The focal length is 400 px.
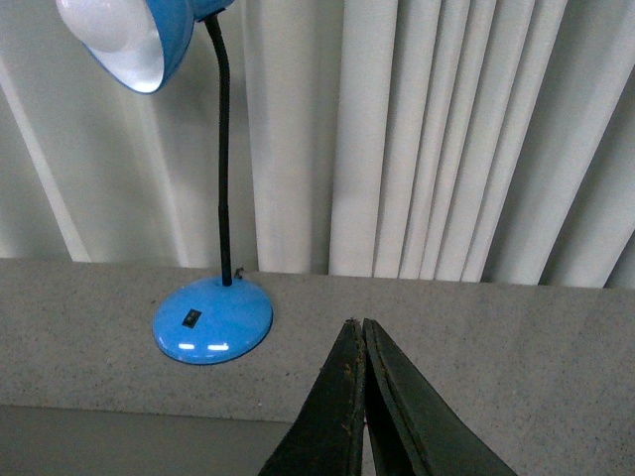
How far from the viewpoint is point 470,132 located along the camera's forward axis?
43.4 centimetres

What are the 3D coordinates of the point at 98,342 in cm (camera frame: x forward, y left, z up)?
(44.7, 25.0, -11.4)

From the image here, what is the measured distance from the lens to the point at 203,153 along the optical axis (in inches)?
19.19

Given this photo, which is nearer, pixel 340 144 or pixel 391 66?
pixel 391 66

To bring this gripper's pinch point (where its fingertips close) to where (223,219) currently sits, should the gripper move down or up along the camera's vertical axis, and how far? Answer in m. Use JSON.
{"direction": "up", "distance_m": 0.048}

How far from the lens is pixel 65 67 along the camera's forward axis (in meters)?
0.44

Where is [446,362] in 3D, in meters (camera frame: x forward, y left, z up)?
(0.432, -0.141, -0.132)

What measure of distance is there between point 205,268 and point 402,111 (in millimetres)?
345

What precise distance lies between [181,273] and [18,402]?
0.23m

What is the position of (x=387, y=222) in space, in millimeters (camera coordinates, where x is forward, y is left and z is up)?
(506, -88, 26)

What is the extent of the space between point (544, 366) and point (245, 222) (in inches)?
15.84

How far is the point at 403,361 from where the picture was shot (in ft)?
0.27

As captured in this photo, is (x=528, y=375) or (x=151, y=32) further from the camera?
(x=528, y=375)

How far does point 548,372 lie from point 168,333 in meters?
0.42

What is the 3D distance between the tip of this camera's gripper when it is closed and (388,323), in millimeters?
398

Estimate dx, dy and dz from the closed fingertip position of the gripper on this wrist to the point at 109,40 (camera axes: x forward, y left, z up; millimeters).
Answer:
(178, 156, 167)

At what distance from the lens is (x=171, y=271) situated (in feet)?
1.86

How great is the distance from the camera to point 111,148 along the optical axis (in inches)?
20.41

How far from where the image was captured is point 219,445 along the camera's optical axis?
34.2cm

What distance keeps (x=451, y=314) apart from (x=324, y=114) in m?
0.29

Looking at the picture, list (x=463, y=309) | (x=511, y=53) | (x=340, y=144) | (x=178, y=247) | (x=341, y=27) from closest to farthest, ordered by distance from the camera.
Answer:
(x=511, y=53), (x=341, y=27), (x=340, y=144), (x=463, y=309), (x=178, y=247)

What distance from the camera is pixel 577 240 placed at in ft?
1.75

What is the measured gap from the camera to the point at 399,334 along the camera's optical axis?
0.47 metres

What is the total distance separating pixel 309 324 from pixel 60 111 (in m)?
0.39

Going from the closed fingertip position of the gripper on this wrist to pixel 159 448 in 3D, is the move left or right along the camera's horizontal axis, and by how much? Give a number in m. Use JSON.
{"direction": "left", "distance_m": 0.145}

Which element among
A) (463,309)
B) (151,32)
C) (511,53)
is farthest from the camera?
(463,309)

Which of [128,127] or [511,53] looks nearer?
[511,53]
